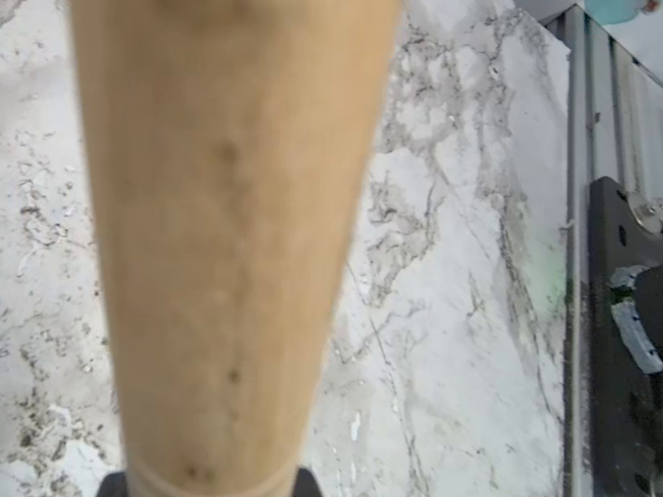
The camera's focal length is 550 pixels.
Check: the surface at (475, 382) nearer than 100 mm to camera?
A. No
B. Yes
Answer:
A
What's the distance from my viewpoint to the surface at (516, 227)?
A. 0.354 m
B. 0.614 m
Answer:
A
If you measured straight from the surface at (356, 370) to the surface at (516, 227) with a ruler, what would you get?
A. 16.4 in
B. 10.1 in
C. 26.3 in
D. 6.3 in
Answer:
D
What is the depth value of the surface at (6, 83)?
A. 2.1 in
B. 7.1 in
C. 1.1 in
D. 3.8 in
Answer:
B
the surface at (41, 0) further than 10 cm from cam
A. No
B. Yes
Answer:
B
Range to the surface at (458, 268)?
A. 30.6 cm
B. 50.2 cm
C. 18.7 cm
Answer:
A
